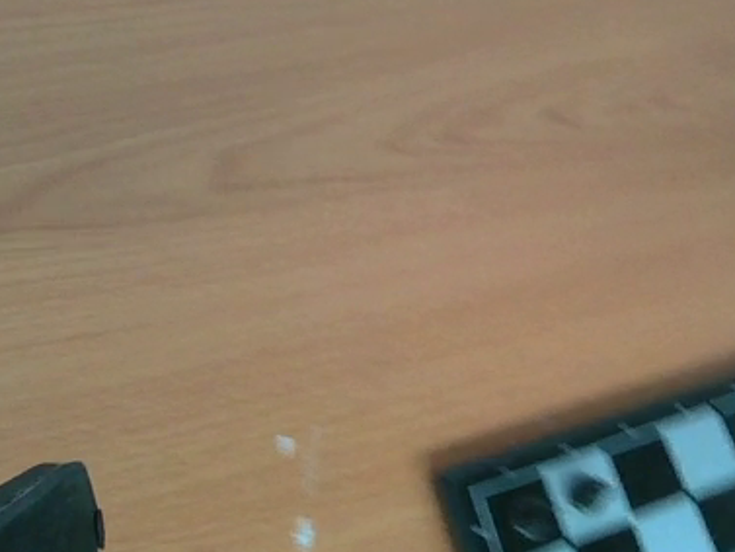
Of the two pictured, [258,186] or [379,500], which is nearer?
[379,500]

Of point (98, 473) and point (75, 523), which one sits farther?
point (98, 473)

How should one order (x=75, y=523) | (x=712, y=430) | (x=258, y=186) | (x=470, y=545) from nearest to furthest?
(x=75, y=523)
(x=470, y=545)
(x=712, y=430)
(x=258, y=186)

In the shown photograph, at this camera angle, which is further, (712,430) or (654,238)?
(654,238)

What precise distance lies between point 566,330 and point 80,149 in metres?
0.259

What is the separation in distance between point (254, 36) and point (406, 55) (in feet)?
0.283

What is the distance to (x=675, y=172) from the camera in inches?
16.81

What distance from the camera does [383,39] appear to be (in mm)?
438

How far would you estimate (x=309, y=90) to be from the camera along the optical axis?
0.418 meters

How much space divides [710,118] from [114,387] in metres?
0.366

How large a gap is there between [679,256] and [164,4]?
0.318 metres

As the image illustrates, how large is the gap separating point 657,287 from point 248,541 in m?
0.239

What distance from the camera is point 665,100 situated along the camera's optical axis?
447mm

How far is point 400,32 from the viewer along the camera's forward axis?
442mm

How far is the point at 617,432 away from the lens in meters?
0.348

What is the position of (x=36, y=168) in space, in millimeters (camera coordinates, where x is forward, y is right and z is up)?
(382, -159, 52)

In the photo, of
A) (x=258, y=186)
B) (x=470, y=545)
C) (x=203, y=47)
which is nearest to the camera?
(x=470, y=545)

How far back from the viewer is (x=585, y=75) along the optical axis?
0.447 meters

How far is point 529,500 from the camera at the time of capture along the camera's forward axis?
1.076ft

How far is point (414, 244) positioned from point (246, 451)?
0.423ft

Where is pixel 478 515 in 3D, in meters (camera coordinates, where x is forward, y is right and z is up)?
(0.326, 0.048, -0.102)

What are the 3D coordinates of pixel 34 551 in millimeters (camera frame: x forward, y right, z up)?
(87, -36, -30)

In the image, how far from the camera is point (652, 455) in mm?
345
